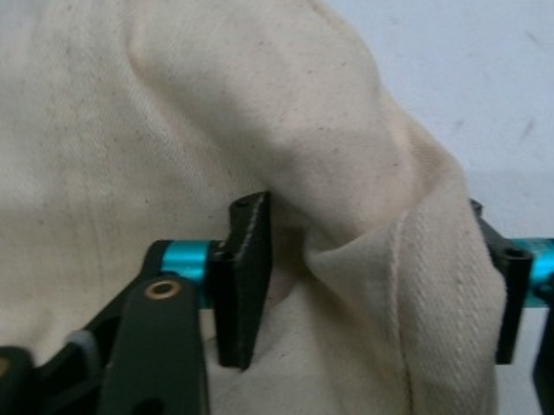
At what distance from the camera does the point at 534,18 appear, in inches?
roughly 5.5 inches
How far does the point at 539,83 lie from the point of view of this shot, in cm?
roughly 12.6 centimeters
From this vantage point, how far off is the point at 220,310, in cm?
roughly 7.7 centimeters
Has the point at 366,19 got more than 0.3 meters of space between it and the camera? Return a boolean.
false
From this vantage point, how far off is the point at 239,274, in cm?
roughly 7.5 centimeters
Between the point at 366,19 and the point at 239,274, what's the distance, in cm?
roughly 12.1 centimeters
